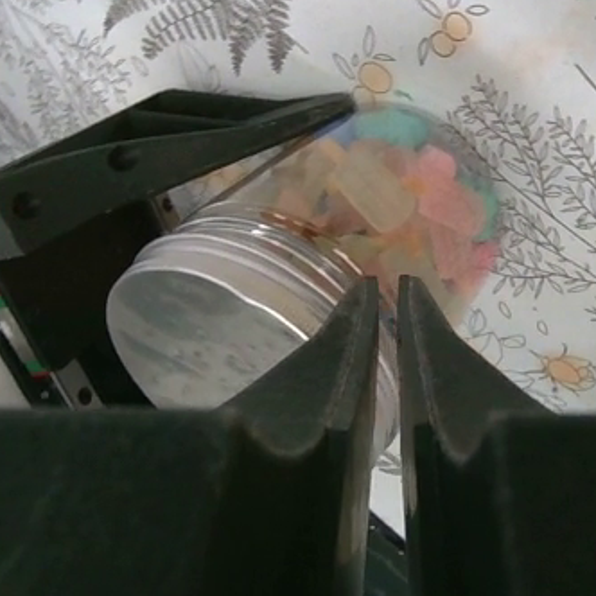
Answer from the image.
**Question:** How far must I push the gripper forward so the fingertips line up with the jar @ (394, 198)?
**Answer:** 6.2 centimeters

